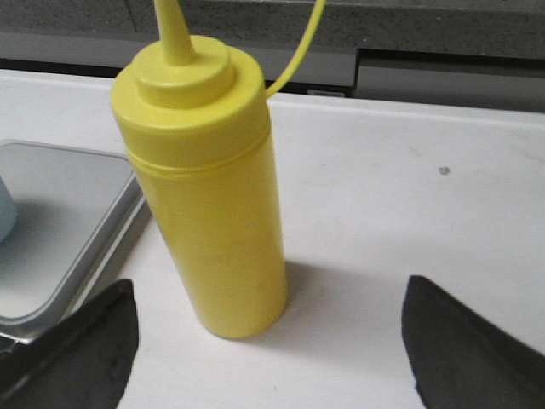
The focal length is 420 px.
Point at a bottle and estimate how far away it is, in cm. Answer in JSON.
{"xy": [190, 106], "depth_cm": 15.0}
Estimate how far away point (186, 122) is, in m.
0.148
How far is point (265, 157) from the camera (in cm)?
17.7
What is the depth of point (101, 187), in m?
0.311
